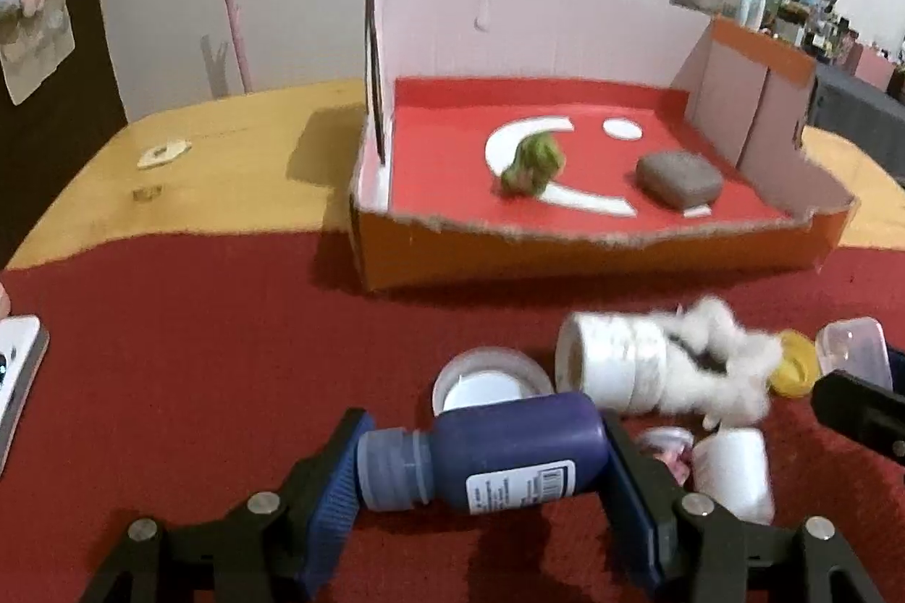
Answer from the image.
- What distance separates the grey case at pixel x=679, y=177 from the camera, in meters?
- 0.24 meters
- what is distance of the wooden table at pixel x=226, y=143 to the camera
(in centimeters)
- 30 centimeters
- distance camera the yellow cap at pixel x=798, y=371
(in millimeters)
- 158 millimeters
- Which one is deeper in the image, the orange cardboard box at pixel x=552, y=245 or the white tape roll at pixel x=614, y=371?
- the orange cardboard box
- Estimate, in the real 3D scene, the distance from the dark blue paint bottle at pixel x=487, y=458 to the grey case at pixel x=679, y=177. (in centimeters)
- 22 centimeters
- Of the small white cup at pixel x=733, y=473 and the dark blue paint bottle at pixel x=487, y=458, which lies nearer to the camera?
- the dark blue paint bottle
